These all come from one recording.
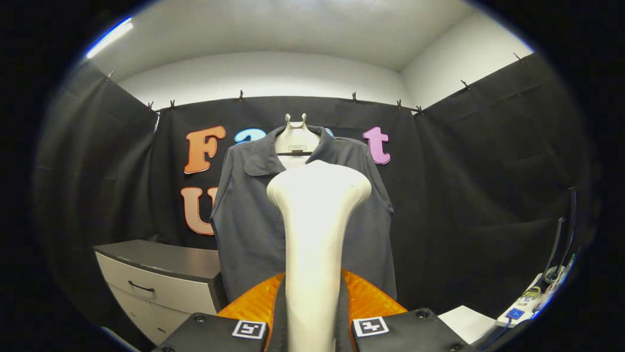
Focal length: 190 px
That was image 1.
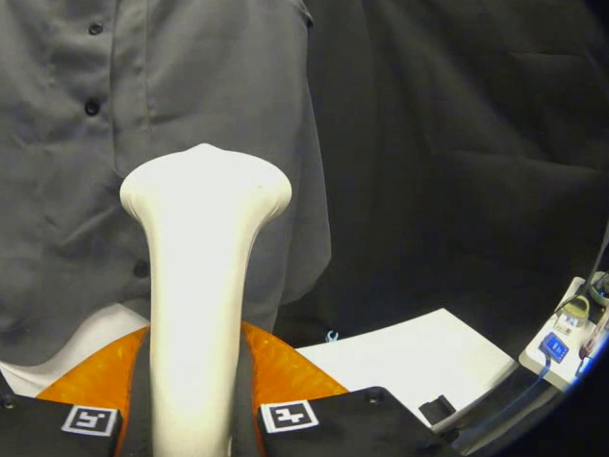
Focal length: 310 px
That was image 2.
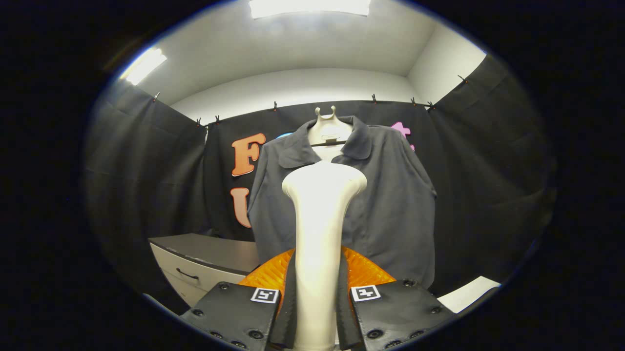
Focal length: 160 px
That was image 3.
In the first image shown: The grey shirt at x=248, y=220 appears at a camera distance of 42.8 cm.
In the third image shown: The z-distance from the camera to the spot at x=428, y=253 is 26.3 cm.
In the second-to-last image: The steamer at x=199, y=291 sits 11.4 cm from the camera.
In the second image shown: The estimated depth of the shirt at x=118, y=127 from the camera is 23.4 cm.
